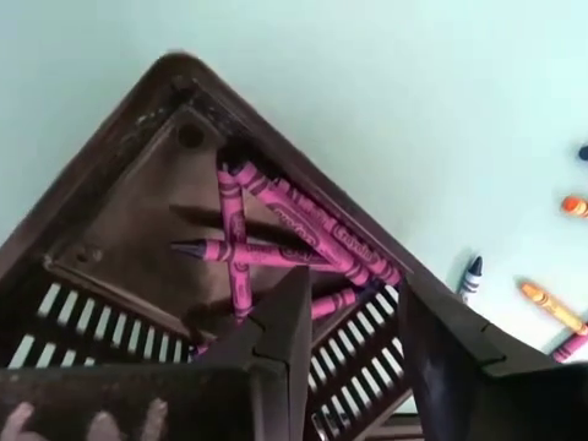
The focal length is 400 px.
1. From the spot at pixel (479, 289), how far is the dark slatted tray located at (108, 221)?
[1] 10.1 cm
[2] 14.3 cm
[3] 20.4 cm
3
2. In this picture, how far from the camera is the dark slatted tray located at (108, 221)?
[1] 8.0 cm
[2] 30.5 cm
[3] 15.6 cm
3
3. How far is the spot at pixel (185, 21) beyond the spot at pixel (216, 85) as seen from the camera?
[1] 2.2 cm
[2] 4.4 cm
2
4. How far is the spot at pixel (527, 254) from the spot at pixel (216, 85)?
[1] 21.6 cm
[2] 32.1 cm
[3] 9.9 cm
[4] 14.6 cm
1
